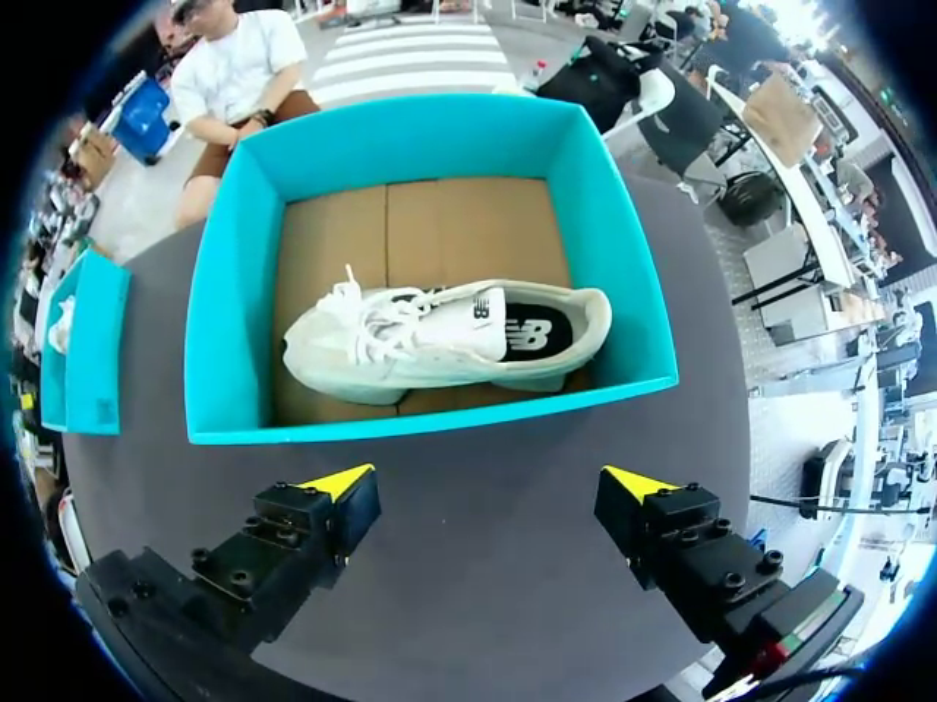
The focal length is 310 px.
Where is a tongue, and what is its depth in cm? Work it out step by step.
Pixel: (470, 325)
Opposite edges: (420, 324), (504, 324)
Apparent size = 504 - 420 = 84 px
Actual size ~ 6.1 cm
Distance = focal length * actual size / apparent size = 310 * 6.1 / 84 = 22.5 cm
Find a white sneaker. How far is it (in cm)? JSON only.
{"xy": [369, 347], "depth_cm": 22.0}
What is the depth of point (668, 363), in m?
0.204
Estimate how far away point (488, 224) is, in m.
0.341
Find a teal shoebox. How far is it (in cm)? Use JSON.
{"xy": [401, 139], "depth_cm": 26.2}
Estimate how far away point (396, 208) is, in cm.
32.7
